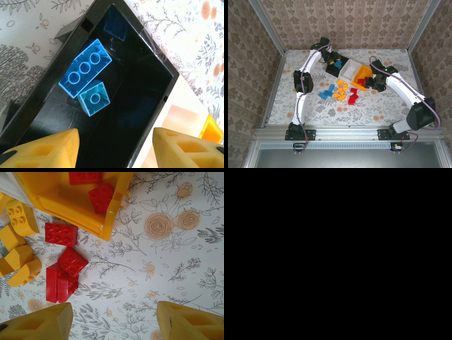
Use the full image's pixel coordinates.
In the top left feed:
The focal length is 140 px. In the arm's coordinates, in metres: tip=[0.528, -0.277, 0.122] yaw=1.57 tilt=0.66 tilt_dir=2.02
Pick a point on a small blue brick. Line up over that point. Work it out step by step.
Small blue brick: pixel (94, 97)
Where the gripper would land: (72, 101)
Gap right in the picture ≈ 0.022 m
Gap up in the picture ≈ 0.005 m
Picture right, in the arm's axes = (cos(yaw), sin(yaw)) = (cos(1.57), sin(1.57)) = (0.001, 1.000)
Picture up, in the arm's axes = (-sin(yaw), cos(yaw)) = (-1.000, 0.001)
Move = gap right * picture right + gap up * picture up = 0.022 * (0.001, 1.000) + 0.005 * (-1.000, 0.001) = (-0.005, 0.022) m
Target = tip + move = (0.528, -0.277) + (-0.005, 0.022) = (0.523, -0.255) m
Length of the move = sqrt((-0.005)^2 + 0.022^2) = 0.023 m
Lined up to begin with (within 0.02 m)? 0.023 >= 0.02, so no
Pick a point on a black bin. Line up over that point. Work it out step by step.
Black bin: pixel (140, 105)
Where the gripper would land: (72, 101)
Gap right in the picture ≈ 0.063 m
Gap up in the picture ≈ -0.003 m
Picture right, in the arm's axes = (cos(yaw), sin(yaw)) = (cos(1.57), sin(1.57)) = (0.001, 1.000)
Picture up, in the arm's axes = (-sin(yaw), cos(yaw)) = (-1.000, 0.001)
Move = gap right * picture right + gap up * picture up = 0.063 * (0.001, 1.000) + (-0.003) * (-1.000, 0.001) = (0.003, 0.063) m
Target = tip + move = (0.528, -0.277) + (0.003, 0.063) = (0.531, -0.214) m
Length of the move = sqrt(0.003^2 + 0.063^2) = 0.063 m
Lined up to begin with (within 0.02 m)? 0.063 >= 0.02, so no
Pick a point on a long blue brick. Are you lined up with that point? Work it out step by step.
Long blue brick: pixel (85, 72)
Where the gripper would land: (72, 101)
Gap right in the picture ≈ 0.009 m
Gap up in the picture ≈ 0.037 m
Picture right, in the arm's axes = (cos(yaw), sin(yaw)) = (cos(1.57), sin(1.57)) = (0.001, 1.000)
Picture up, in the arm's axes = (-sin(yaw), cos(yaw)) = (-1.000, 0.001)
Move = gap right * picture right + gap up * picture up = 0.009 * (0.001, 1.000) + 0.037 * (-1.000, 0.001) = (-0.037, 0.009) m
Target = tip + move = (0.528, -0.277) + (-0.037, 0.009) = (0.491, -0.268) m
Length of the move = sqrt((-0.037)^2 + 0.009^2) = 0.038 m
Lined up (within 0.02 m)? 0.038 >= 0.02, so no
